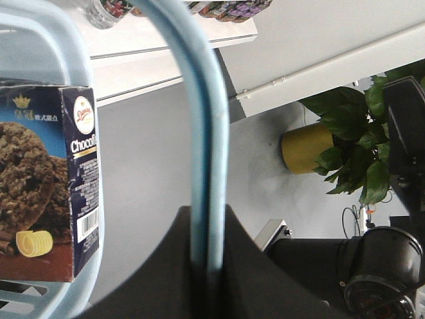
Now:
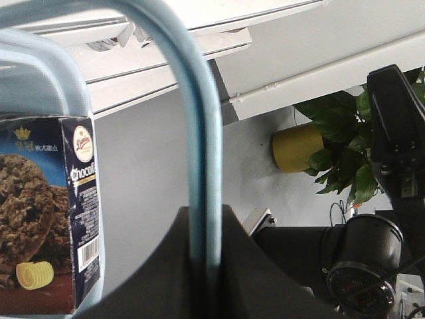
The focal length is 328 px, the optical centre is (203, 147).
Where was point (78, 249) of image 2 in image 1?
[78, 220]
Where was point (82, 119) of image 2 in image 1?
[84, 90]
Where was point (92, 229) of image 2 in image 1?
[92, 201]
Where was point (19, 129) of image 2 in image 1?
[18, 97]
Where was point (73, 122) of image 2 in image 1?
[74, 92]
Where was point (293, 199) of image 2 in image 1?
[303, 199]
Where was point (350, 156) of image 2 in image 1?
[361, 154]
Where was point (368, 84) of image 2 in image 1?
moved
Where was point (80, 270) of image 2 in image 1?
[79, 241]
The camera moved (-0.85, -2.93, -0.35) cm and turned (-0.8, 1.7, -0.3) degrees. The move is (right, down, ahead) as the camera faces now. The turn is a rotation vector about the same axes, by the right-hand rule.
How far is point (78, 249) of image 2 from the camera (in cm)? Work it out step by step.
Same point in image 1: (78, 220)
Lens distortion: small
Corrected for the turn = (78, 220) rotated by (0.8, -1.7, 0.3) degrees = (67, 215)
Shift in y = 215 - 249 = -34 px
Pixels from centre = 215 - 147 = 68 px
Depth = (focal length * move down - pixels from centre * move ahead) / shift = (328 * (-2.93) - 68 * (-0.35)) / (-34) = (-961.04 - (-23.8)) / (-34) = -937.24 / (-34) = 27.6 cm
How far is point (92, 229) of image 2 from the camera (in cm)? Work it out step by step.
Same point in image 1: (92, 201)
Lens distortion: small
Corrected for the turn = (92, 201) rotated by (0.8, -1.7, 0.3) degrees = (81, 196)
Shift in y = 196 - 229 = -33 px
Pixels from centre = 196 - 147 = 49 px
Depth = (focal length * move down - pixels from centre * move ahead) / shift = (328 * (-2.93) - 49 * (-0.35)) / (-33) = (-961.04 - (-17.15)) / (-33) = -943.89 / (-33) = 28.6 cm
